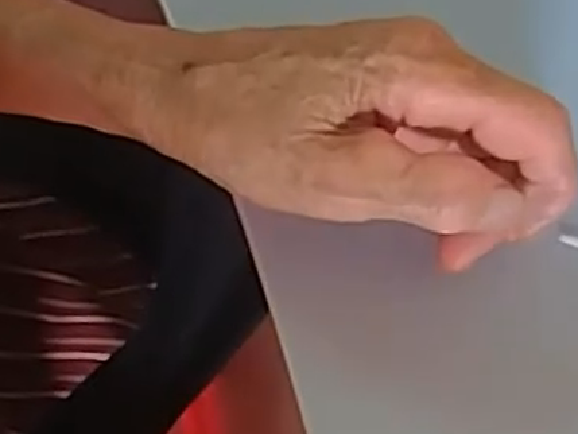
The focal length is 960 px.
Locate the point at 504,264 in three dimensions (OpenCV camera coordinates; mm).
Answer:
(70, 15, 305)

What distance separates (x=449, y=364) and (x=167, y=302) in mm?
259

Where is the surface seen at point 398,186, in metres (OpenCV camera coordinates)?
(0.030, -0.008, 0.257)

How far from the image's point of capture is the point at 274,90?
263mm

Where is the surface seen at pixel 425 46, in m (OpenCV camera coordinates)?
(0.037, -0.047, 0.257)

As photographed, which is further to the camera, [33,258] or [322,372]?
[33,258]

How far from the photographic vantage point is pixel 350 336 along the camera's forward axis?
30.5 cm

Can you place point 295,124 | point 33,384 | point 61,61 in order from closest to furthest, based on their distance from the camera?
1. point 295,124
2. point 61,61
3. point 33,384

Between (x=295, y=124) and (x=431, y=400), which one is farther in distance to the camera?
(x=431, y=400)

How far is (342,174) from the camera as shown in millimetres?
255

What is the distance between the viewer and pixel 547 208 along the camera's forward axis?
271 mm

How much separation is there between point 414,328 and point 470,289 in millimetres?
22

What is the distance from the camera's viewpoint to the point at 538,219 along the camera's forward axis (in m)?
0.273

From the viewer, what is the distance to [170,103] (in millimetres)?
272

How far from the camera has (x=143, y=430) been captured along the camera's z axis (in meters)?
0.539

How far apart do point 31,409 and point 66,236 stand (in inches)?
4.17

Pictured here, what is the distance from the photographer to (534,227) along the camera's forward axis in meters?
0.274

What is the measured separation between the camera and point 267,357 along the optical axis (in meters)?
0.962

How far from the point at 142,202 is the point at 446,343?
0.257 m

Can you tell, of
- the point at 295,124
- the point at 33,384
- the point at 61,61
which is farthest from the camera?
the point at 33,384

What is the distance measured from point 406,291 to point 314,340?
33 millimetres

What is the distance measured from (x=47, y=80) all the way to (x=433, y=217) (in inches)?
4.92

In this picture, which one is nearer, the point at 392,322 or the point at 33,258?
the point at 392,322
